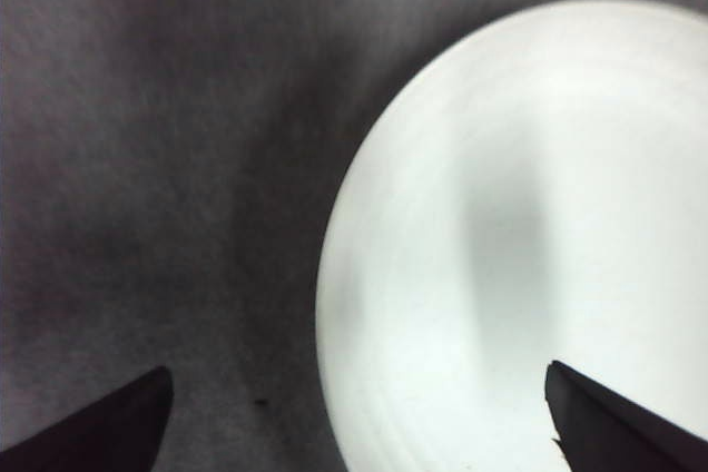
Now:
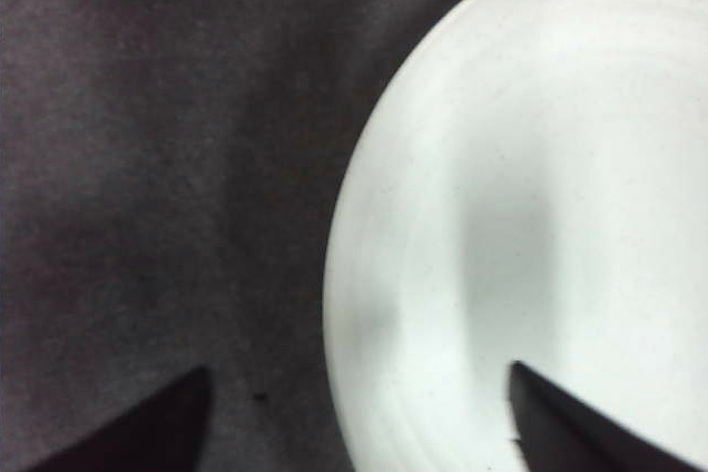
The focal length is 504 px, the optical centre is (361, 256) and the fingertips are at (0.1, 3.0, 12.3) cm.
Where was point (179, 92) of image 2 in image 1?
[192, 138]
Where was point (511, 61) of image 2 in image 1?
[496, 100]
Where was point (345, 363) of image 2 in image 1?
[335, 365]
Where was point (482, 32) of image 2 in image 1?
[468, 77]
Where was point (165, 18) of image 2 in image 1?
[181, 78]
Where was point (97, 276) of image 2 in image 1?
[116, 294]
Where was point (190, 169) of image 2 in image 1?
[201, 203]
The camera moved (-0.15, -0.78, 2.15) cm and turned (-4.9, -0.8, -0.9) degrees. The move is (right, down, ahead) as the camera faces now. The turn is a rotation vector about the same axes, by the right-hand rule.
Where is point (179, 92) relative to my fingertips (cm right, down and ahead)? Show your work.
Match in image 1: (192, 138)
Lens distortion: small
With the camera's turn undone = (192, 138) rotated by (4.9, 0.8, 0.9) degrees = (198, 89)
Disparity in x = 198 - 179 = 19 px
Pixels from centre = 198 - 361 = -163 px
Depth = (focal length × move right - pixels from centre × move ahead) / disparity = (504 × (-0.15) - (-163) × 2.15) / 19 = (-75.6 - (-350.45)) / 19 = 274.85 / 19 = 14.5 cm
Right of the camera = (x - centre x) × depth / focal length = (179 - 361) × 14.5 / 504 = -5.2 cm
Down from the camera = (y - centre y) × depth / focal length = (92 - 256) × 14.5 / 504 = -4.7 cm
Offset = (right, down, depth) - fingertips = (-5.2, -4.7, 14.5) - (0.1, 3.0, 12.3) = (-5.3, -7.7, 2.2) cm
Between the fingers? no
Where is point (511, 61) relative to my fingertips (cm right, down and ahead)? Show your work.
Match in image 1: (496, 100)
Lens distortion: small
With the camera's turn undone = (496, 100) rotated by (4.9, 0.8, 0.9) degrees = (511, 53)
Disparity in y = 53 - 61 = -8 px, too small to triangulate
Depth by eye ≈ 14.7 cm
Right of the camera = (x - centre x) × depth / focal length = (511 - 361) × 14.7 / 504 = 4.4 cm
Down from the camera = (y - centre y) × depth / focal length = (61 - 256) × 14.7 / 504 = -5.7 cm
Offset = (right, down, depth) - fingertips = (4.4, -5.7, 14.7) - (0.1, 3.0, 12.3) = (4.3, -8.7, 2.4) cm
Between the fingers? no
